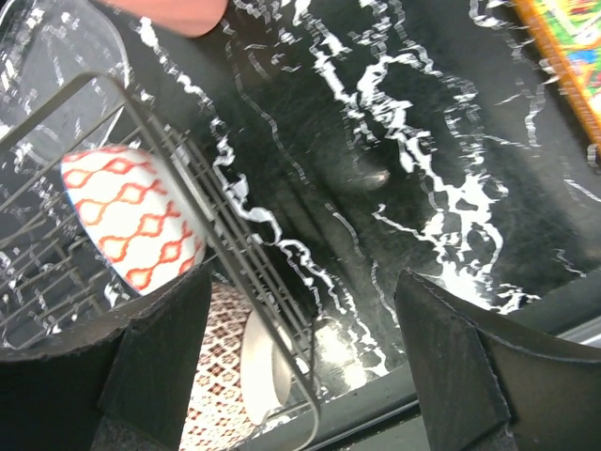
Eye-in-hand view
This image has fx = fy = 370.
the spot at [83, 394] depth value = 65 millimeters.
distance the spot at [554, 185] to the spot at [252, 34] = 256 millimeters.
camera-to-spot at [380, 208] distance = 291 millimeters.
